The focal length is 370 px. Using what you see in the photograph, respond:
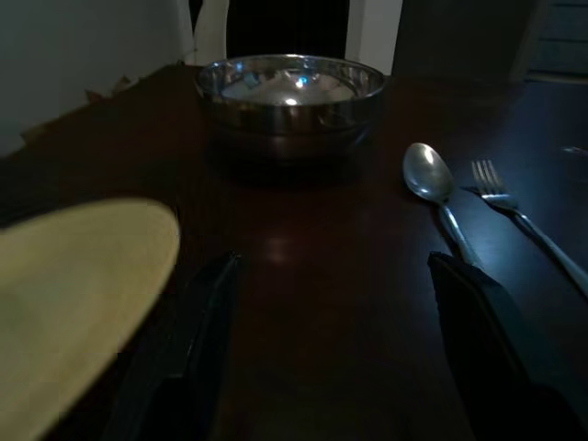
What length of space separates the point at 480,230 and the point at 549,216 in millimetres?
60

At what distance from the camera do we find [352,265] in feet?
0.727

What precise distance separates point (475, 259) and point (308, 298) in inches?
4.18

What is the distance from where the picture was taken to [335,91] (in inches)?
14.06

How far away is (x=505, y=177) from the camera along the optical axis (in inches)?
12.42

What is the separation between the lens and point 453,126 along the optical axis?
421mm

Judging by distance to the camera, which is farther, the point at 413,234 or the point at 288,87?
the point at 288,87

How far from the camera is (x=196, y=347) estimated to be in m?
0.071

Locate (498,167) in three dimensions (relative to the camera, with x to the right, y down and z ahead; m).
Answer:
(0.183, -0.042, 0.332)

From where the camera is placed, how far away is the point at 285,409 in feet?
0.495

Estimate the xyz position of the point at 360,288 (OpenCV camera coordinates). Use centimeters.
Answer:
(3.7, 4.1, 20.6)

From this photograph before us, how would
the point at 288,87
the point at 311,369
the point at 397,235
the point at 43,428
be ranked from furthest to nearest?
the point at 288,87 > the point at 397,235 > the point at 311,369 > the point at 43,428

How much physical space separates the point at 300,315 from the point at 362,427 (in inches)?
2.38

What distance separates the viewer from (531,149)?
1.213ft

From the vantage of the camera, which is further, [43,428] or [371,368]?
[371,368]

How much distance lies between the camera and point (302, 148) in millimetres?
282

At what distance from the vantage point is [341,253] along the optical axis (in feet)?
0.759

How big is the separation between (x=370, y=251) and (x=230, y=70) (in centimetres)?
23.0

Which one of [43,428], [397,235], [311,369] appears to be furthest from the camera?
[397,235]

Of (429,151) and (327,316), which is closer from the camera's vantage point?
(327,316)

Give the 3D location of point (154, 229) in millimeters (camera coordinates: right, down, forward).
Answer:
(-81, 9, 216)

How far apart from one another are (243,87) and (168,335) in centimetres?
31.6

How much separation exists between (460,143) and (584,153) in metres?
0.115
